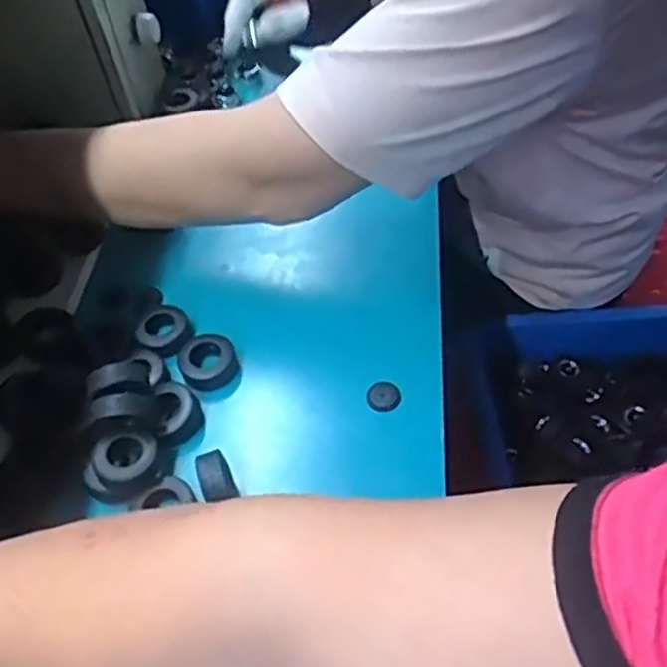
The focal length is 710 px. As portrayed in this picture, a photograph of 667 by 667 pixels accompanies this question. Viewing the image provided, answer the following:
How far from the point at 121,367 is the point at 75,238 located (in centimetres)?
18.4

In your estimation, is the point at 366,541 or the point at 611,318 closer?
the point at 366,541

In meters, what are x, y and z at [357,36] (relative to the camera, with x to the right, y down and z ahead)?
(0.014, -0.175, 0.418)

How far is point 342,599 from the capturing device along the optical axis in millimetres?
231

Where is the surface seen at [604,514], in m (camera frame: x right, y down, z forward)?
(0.079, 0.052, 0.206)

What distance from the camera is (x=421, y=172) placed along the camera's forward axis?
450 mm

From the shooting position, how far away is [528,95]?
42.1cm

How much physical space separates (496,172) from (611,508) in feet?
1.389

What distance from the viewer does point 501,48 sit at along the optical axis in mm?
391

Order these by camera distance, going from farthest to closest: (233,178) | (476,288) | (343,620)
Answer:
(476,288)
(233,178)
(343,620)

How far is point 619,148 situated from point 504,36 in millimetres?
255

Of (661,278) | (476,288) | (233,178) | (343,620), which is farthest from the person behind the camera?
(661,278)

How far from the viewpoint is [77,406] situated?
0.442m

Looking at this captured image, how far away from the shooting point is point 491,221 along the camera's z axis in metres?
0.686

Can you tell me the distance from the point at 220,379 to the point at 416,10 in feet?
0.829

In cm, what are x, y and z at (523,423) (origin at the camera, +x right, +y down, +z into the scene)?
(18.6, 8.8, 69.8)

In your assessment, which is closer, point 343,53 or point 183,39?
point 343,53

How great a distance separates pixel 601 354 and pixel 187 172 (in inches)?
19.52

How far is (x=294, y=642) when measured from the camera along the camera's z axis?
0.238 m

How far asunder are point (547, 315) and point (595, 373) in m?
0.078

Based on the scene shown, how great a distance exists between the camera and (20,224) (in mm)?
562

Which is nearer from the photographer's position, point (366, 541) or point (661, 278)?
point (366, 541)

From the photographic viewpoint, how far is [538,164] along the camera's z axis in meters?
0.589
